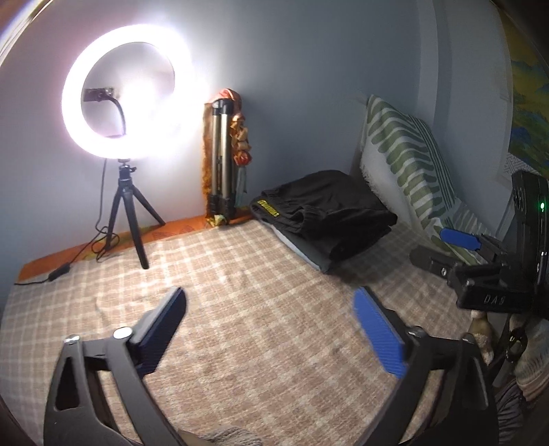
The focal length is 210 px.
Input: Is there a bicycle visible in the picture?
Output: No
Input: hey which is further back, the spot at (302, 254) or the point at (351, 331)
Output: the spot at (302, 254)
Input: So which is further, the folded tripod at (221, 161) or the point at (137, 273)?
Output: the folded tripod at (221, 161)
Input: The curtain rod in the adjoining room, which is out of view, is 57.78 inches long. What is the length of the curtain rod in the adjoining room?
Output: The curtain rod is 57.78 inches long.
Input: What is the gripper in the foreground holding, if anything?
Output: Nothing
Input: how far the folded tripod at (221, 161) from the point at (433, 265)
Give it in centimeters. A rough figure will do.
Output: approx. 42cm
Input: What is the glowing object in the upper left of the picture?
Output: A ring light
